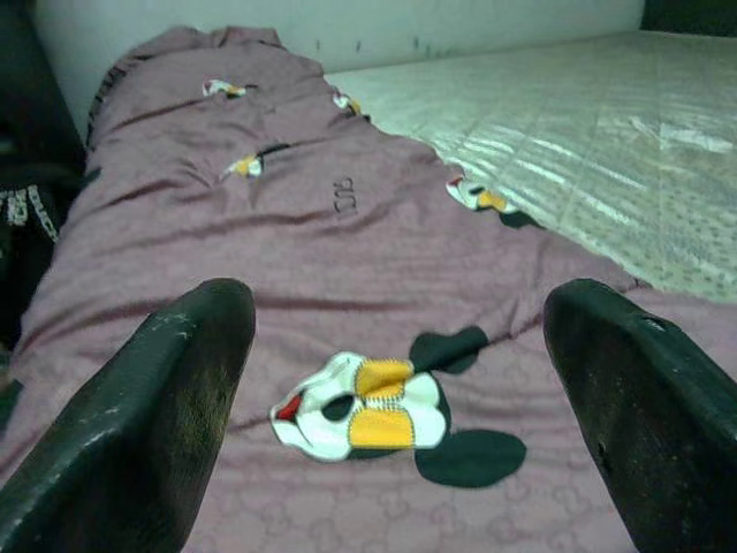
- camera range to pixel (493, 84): 1077 mm
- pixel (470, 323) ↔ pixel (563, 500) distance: 135 mm
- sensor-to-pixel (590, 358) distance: 83 mm
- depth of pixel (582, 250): 412 mm
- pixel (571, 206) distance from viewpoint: 530 mm
